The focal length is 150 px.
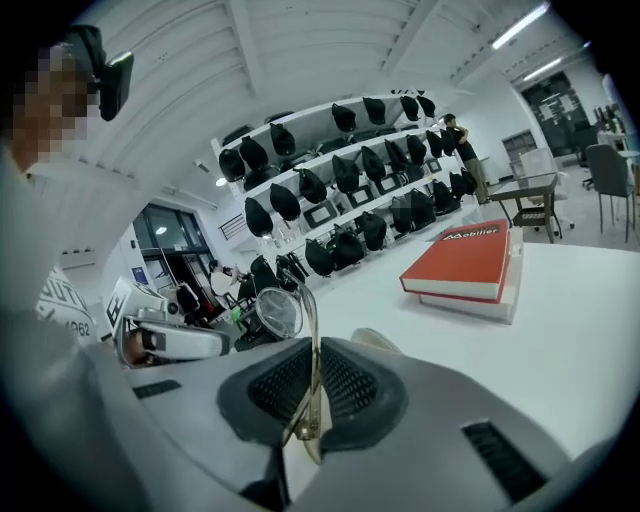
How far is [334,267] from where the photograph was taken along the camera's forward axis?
0.910 metres

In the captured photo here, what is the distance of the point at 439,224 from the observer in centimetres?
105.2

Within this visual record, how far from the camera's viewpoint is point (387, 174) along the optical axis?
3.580 ft

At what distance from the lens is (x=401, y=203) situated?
90.6 centimetres

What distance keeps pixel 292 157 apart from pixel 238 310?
1.546 m

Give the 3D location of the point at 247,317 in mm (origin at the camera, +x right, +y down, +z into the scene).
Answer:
(-565, 454, 1058)

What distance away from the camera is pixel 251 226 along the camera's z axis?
0.823 metres

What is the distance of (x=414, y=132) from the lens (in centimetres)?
89.8

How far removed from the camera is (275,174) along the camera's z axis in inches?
39.44

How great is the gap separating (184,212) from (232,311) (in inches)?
225.69

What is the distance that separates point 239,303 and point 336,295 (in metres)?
1.842

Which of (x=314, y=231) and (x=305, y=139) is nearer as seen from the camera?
(x=314, y=231)

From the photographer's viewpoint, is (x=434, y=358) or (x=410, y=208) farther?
(x=410, y=208)

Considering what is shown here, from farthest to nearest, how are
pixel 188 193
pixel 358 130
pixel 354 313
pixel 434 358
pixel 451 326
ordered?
pixel 188 193, pixel 358 130, pixel 354 313, pixel 451 326, pixel 434 358

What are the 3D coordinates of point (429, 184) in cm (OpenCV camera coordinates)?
(90.8, -62.1, 102.6)

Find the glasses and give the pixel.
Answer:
[278,312]

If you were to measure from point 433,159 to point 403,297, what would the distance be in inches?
66.04

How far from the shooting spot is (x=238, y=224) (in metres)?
5.954
